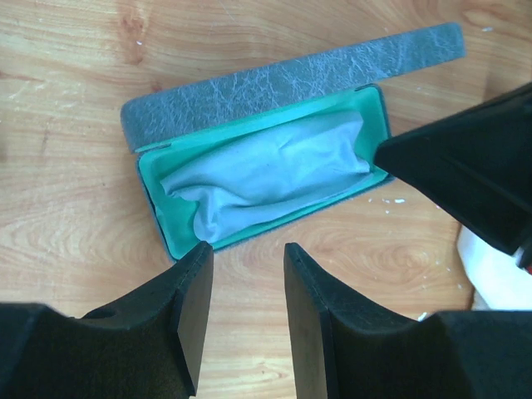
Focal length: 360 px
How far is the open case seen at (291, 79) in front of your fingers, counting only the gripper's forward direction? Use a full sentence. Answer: In the gripper's forward direction, the gap from the tips to the open case seen at (291, 79) measures 1.7 in.
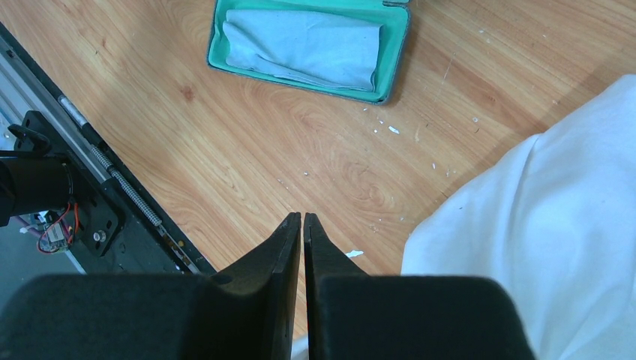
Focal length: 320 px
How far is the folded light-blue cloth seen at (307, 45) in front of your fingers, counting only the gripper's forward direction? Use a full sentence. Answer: In the gripper's forward direction, the gap from the tips to the folded light-blue cloth seen at (307, 45) measures 6.2 in.
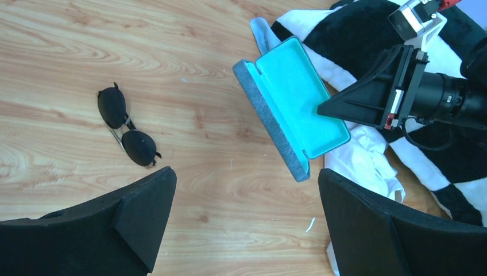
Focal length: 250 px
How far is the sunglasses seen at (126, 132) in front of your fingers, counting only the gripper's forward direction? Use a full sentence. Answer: In the gripper's forward direction, the gap from the tips to the sunglasses seen at (126, 132) measures 6.6 in.
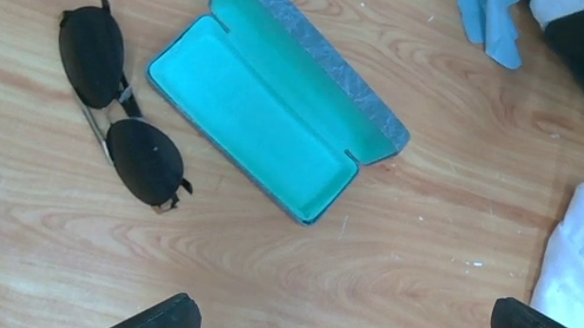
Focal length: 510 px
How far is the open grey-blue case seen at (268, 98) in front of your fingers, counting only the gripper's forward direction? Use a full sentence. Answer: In the gripper's forward direction, the gap from the tips to the open grey-blue case seen at (268, 98) measures 9.8 in.
